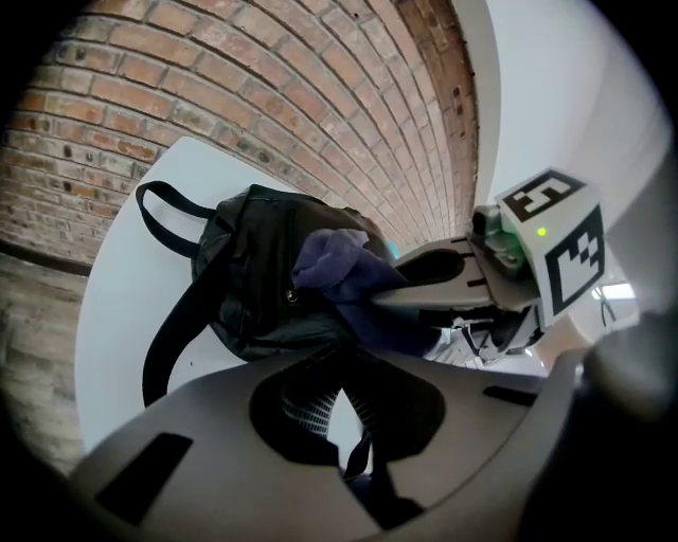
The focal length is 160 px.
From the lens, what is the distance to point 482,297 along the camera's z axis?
0.264ft

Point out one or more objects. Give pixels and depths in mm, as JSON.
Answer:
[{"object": "cloth", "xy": [340, 269], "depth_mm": 128}]

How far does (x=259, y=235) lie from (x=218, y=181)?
0.18 metres

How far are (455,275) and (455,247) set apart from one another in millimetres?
42

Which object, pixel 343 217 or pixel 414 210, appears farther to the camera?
pixel 414 210

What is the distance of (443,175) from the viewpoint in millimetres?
621

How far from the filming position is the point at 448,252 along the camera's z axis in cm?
13.2

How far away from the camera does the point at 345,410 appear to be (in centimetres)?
18.1

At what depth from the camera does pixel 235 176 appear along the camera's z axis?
0.29m

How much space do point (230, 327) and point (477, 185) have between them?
1202 mm

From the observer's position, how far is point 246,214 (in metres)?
0.20

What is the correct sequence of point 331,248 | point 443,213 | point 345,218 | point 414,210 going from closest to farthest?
point 331,248 → point 345,218 → point 414,210 → point 443,213

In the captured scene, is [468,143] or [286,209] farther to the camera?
[468,143]

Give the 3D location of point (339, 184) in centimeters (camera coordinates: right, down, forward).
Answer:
(0.3, -28.1, 51.4)

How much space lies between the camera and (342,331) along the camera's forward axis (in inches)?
5.25

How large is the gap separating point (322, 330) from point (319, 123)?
463 millimetres

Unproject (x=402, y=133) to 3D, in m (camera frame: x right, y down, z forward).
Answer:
(0.204, -0.427, 0.408)

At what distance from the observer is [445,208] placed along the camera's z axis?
2.889 ft
